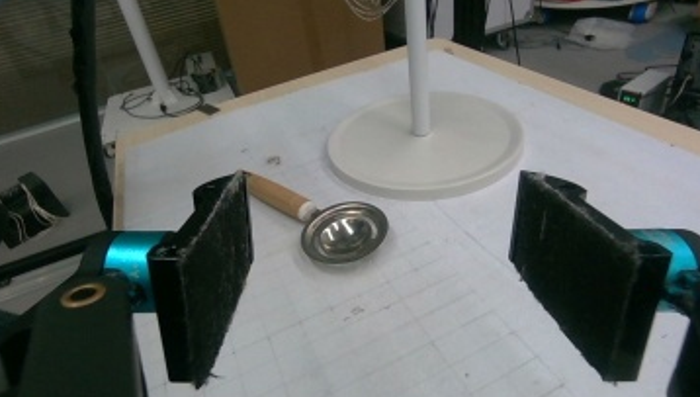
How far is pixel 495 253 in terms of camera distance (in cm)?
32.3

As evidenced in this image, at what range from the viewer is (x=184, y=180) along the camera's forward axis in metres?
0.478

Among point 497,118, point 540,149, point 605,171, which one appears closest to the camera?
point 605,171

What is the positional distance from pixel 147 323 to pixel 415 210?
0.769ft

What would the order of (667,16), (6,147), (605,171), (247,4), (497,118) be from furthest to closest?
1. (667,16)
2. (6,147)
3. (247,4)
4. (497,118)
5. (605,171)

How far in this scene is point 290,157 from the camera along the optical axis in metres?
0.483

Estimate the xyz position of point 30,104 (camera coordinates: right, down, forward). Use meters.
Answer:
(-1.869, -0.548, 2.392)

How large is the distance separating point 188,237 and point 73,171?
2287 mm

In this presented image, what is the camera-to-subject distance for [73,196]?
1.771 meters

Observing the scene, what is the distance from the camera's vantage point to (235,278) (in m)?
0.094

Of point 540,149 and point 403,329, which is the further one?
point 540,149

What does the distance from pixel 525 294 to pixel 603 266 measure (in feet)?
0.771

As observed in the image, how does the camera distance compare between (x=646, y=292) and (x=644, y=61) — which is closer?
(x=646, y=292)

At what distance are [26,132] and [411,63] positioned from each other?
2841mm

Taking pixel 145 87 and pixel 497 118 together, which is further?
pixel 145 87

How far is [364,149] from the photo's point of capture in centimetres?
45.3

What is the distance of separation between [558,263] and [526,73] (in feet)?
1.909

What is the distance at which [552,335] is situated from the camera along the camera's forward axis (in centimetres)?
26.4

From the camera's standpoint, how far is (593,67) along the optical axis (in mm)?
2105

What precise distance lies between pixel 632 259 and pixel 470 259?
262 mm

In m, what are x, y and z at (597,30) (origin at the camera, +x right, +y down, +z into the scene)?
(1.364, -0.929, 2.339)

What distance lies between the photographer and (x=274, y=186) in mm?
405

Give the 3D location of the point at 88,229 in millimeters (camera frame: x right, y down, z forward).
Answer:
(-978, 117, 1557)
